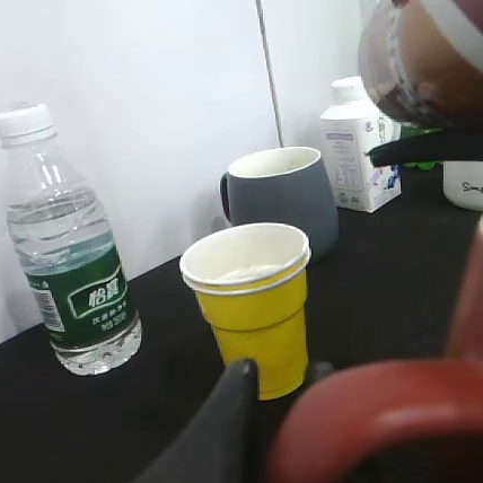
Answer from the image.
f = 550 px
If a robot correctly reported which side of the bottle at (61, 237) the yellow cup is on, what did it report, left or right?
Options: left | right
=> right
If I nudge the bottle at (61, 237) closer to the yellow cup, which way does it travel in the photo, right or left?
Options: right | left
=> right
